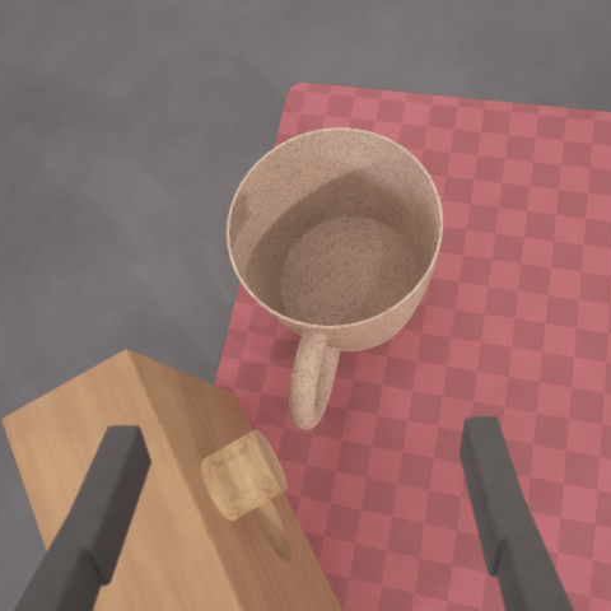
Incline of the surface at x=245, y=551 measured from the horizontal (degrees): 90
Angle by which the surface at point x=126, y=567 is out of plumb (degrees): 90
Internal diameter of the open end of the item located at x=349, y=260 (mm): 80
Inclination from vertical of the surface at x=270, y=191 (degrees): 3
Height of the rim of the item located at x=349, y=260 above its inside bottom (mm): 68
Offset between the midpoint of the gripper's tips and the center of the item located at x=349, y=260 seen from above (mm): 82
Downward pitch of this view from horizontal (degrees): 71
